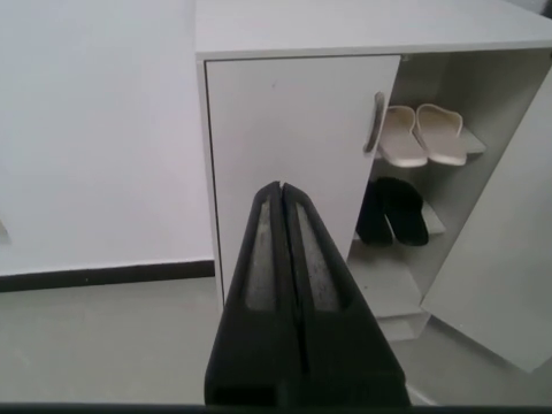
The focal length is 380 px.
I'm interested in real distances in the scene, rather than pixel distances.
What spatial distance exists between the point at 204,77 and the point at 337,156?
8.12 inches

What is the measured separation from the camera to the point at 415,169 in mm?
844

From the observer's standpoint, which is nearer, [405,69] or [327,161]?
[327,161]

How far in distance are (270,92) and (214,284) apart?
67.6 centimetres

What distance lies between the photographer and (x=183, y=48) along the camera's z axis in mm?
622

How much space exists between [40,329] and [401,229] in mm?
862

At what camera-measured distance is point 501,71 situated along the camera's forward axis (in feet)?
1.922

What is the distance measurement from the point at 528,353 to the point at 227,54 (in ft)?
2.564

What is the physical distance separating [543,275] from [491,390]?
0.367 m

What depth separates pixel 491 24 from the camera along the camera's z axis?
19.11 inches

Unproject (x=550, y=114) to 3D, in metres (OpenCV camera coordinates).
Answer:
(0.356, -0.120, 0.517)

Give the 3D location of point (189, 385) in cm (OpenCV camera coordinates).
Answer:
(-19.1, 39.2, 80.8)

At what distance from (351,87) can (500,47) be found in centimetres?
17.2

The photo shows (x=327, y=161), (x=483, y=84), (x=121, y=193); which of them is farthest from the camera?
(x=121, y=193)

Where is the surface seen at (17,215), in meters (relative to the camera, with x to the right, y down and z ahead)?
(-0.569, 0.019, 0.791)

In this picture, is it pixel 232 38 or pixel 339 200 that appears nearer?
pixel 232 38

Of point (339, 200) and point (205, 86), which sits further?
point (339, 200)

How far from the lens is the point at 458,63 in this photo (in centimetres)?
69.2

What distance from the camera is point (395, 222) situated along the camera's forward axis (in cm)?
75.7

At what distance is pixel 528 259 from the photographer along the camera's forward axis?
64.7 centimetres

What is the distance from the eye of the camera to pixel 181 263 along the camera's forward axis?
960 mm

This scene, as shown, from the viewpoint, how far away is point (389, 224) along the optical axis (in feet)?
2.522

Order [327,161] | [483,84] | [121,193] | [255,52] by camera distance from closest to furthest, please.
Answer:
[255,52]
[327,161]
[483,84]
[121,193]
